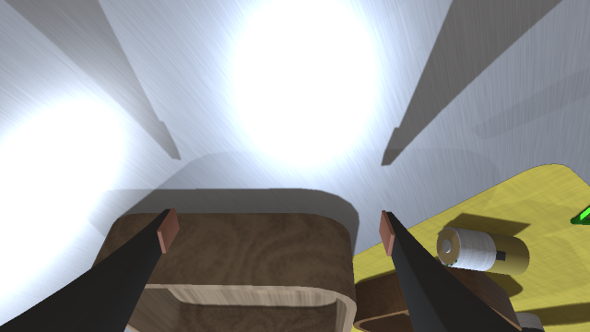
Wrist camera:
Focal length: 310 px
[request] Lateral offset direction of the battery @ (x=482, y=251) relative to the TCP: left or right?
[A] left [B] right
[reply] B
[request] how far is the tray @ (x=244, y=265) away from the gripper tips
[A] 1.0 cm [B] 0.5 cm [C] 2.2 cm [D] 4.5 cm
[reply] D
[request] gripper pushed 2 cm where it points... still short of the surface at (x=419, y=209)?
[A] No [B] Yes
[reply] B
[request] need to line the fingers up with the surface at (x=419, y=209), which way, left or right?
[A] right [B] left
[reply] A
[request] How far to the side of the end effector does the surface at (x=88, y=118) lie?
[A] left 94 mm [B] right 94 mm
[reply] A
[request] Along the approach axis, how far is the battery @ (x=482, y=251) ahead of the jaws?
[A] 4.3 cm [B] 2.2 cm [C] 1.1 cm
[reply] B
